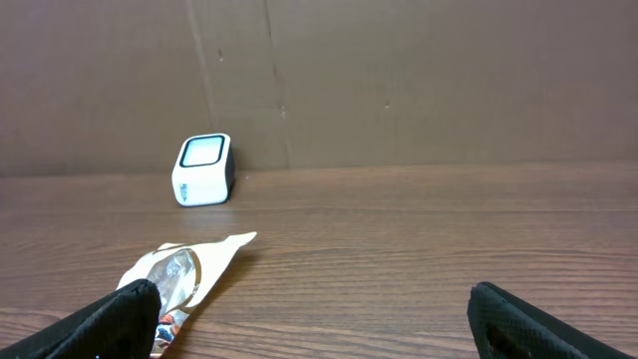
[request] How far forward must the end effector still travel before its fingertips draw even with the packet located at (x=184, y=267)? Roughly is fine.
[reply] 0.20 m
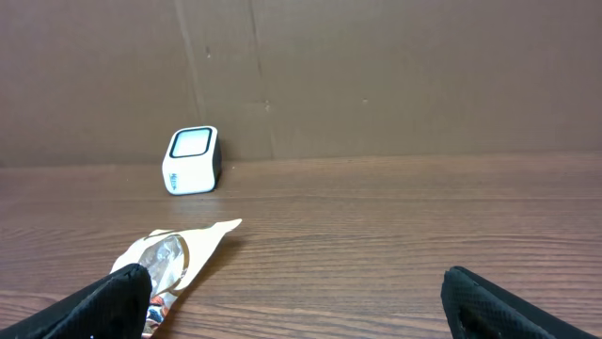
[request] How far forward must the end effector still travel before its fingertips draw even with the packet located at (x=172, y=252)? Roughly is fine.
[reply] 0.19 m
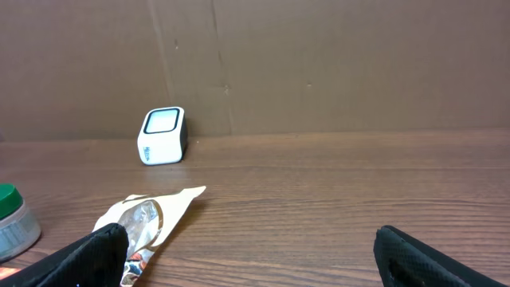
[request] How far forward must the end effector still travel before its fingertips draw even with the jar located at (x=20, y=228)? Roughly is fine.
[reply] 0.19 m
